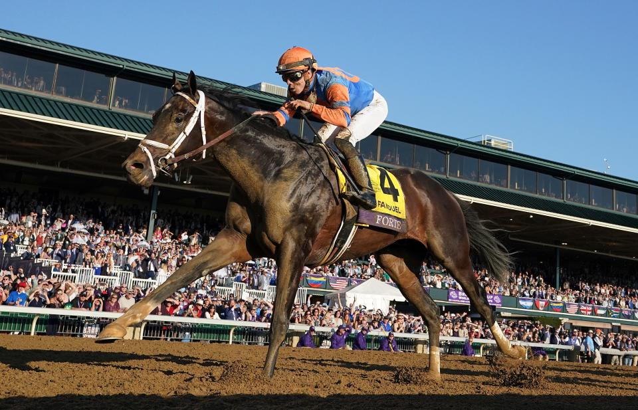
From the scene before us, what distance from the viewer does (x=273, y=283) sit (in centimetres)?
2164

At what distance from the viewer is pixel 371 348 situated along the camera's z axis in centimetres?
1694

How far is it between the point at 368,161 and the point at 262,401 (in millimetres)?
23576

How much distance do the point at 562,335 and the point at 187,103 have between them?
20.8 m

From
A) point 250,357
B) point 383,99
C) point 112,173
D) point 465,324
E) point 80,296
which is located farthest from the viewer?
point 112,173

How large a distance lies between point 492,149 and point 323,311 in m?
18.6

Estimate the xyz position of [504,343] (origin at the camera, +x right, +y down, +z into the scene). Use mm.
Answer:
(1994, 1491, 6633)

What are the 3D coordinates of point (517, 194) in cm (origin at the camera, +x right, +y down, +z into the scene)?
(1041, -56, 3241)

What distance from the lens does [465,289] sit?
22.9ft

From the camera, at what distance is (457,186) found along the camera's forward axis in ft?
96.4

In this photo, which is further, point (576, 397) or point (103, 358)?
point (103, 358)

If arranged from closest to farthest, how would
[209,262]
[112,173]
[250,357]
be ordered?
[209,262] → [250,357] → [112,173]

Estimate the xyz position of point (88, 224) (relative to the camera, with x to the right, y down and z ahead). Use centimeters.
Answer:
(-856, 72, 2295)

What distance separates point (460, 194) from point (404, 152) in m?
4.44

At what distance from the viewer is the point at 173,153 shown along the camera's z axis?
508 cm

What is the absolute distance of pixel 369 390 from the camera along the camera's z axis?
4.98 metres

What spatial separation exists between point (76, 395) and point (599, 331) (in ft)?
80.5

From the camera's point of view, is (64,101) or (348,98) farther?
(64,101)

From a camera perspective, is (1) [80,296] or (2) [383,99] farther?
(1) [80,296]

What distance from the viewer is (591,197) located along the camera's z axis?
36.4m

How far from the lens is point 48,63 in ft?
73.9

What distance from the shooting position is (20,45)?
21828mm

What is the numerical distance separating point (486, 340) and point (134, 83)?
1601cm
